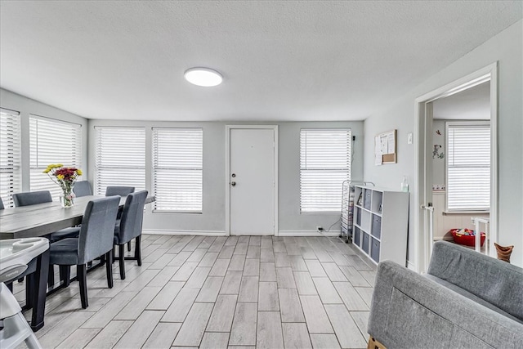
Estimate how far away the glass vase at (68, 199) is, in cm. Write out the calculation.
Edges: (72, 190), (72, 206)
Actual span ≈ 18.1 cm
Apparent span = 206 − 190 = 16 px
Focal length ≈ 220 px
Distance from the camera = focal length × actual span ÷ apparent span = 220 × 18.1 ÷ 16 = 248.9 cm
